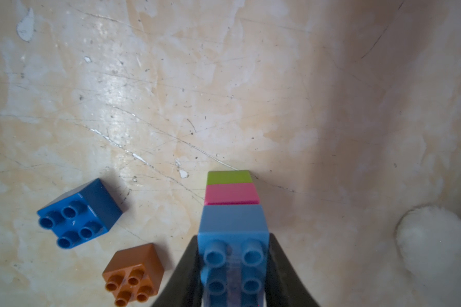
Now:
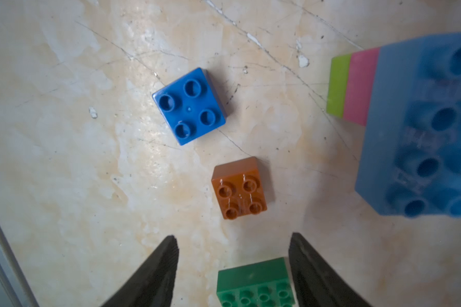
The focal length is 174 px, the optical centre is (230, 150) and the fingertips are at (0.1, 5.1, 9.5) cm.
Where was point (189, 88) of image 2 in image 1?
[67, 211]
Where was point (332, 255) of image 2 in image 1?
out of view
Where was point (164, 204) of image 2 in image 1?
[69, 284]
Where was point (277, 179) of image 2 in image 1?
[175, 259]
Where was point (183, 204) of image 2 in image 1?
[88, 283]
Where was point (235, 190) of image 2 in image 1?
[121, 285]
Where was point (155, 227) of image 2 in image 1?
[61, 305]
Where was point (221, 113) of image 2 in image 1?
[102, 223]
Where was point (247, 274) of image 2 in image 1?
out of view
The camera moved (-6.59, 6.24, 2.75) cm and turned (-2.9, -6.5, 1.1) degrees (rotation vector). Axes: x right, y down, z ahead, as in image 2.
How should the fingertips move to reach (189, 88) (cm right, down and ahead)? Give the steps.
Same point in image 1: (67, 211)
Lens distortion: small
Without the rotation = (67, 211) rotated by (2.9, 6.5, -1.1) degrees = (104, 199)
Parallax in y = 199 - 88 = 111 px
Pixels from centre = 199 - 150 = 49 px
Depth = (focal length * move down - pixels from centre * move ahead) / parallax = (174 * 6.24 - 49 * 2.75) / 111 = (1085.76 - 134.75) / 111 = 951.01 / 111 = 8.6 cm
Right of the camera ~ -2.0 cm
Down from the camera ~ -2.9 cm
From the fingertips = (right, down, depth) - fingertips = (-2.0, -2.9, 8.6) - (0.1, 5.1, 9.5) = (-2.1, -8.0, -0.9) cm
Between the fingers? no
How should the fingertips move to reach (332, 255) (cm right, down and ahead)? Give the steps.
Same point in image 1: out of view, so can't triangulate
Depth by eye ~ 16.0 cm
Right of the camera ~ 9.3 cm
Down from the camera ~ 9.0 cm
From the fingertips = (right, down, depth) - fingertips = (9.3, 9.0, 16.0) - (0.1, 5.1, 9.5) = (9.2, 3.9, 6.5) cm
Between the fingers? no
